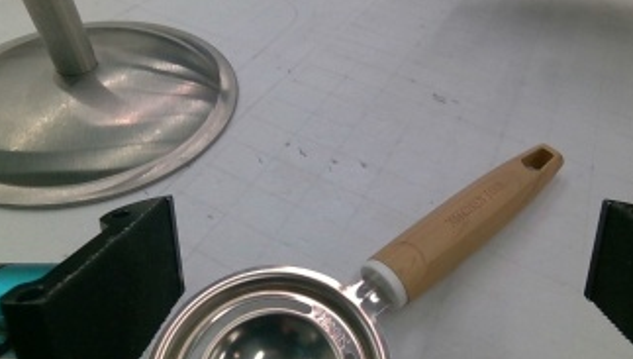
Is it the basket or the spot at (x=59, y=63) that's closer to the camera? I can't spot any basket.
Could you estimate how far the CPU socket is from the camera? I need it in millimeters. The camera can't see the CPU socket from here.
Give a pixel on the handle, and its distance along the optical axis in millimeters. (x=465, y=214), 163 millimeters
